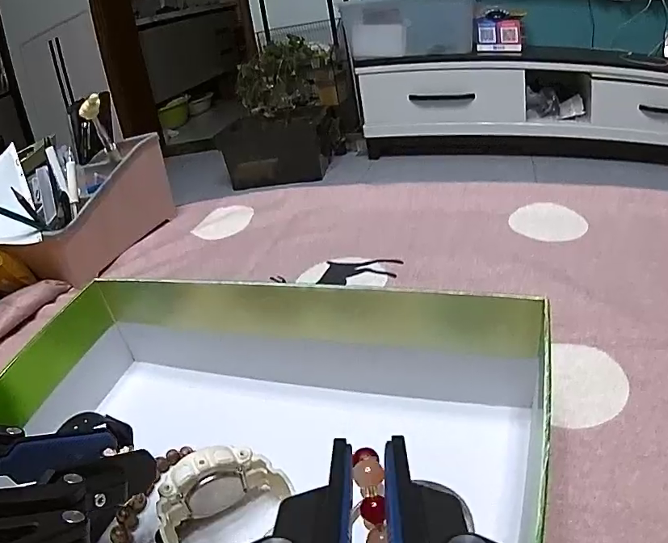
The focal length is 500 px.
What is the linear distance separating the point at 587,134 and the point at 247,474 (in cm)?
175.9

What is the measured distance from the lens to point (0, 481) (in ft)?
0.700

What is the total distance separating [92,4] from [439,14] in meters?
1.808

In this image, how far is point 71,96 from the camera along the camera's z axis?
246.3 centimetres

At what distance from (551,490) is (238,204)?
0.439 metres

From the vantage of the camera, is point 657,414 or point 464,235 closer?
point 657,414

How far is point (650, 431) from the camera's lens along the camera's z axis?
0.210 m

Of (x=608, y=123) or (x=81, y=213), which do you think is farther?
(x=608, y=123)

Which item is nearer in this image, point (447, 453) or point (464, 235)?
point (447, 453)

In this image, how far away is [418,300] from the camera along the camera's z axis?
0.228m

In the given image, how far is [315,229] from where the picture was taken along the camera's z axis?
46.8cm

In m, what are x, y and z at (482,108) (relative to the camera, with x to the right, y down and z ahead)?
(0.515, -0.589, 1.650)

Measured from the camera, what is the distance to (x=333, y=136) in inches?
74.84

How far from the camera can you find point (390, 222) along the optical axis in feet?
1.488

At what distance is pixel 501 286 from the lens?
344mm

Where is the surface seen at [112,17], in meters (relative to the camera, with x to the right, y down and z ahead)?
(-1.201, -1.390, 2.241)

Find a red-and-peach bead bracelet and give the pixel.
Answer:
(373,511)

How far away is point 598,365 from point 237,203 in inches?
16.22
